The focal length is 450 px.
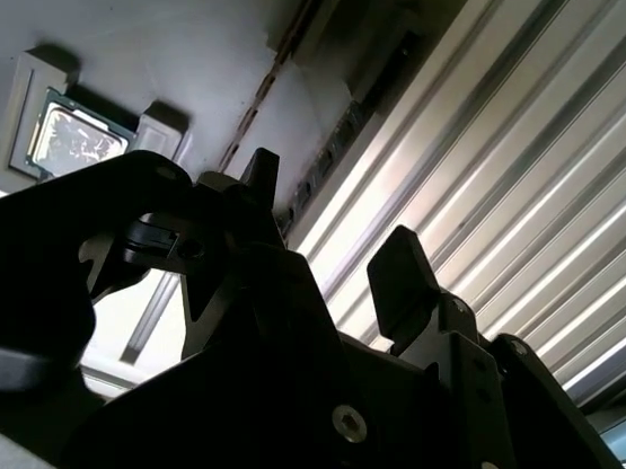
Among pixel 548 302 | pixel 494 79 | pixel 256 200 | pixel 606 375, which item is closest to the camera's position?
pixel 256 200

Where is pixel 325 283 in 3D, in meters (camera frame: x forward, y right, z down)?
(0.243, 0.007, 0.027)

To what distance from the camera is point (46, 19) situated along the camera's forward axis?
0.166m

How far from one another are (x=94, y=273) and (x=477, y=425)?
2.84 inches

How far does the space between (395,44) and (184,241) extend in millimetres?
105

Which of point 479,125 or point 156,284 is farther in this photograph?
point 156,284

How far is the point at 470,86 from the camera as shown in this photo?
0.188m

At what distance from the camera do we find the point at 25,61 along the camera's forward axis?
0.165 metres

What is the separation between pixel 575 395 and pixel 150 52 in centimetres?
32.6

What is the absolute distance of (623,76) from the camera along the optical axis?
0.613 ft

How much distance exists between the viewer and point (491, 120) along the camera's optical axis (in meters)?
0.196

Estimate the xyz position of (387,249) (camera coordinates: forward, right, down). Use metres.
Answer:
(0.152, 0.025, 0.005)

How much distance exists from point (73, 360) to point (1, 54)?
16.7cm

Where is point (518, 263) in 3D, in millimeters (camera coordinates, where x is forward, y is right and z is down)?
(238, 110, 15)

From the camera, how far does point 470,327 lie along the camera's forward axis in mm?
113

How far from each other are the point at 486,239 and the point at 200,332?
0.177 meters

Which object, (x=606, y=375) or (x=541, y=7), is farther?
(x=606, y=375)

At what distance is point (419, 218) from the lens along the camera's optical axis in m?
0.223

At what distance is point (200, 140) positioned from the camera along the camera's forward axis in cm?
19.3

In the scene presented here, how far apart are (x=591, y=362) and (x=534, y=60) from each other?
201mm

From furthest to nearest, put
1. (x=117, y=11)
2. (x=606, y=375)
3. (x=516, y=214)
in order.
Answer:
1. (x=606, y=375)
2. (x=516, y=214)
3. (x=117, y=11)

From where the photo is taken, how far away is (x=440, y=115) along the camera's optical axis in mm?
195

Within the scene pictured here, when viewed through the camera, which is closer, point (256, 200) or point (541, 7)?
point (256, 200)
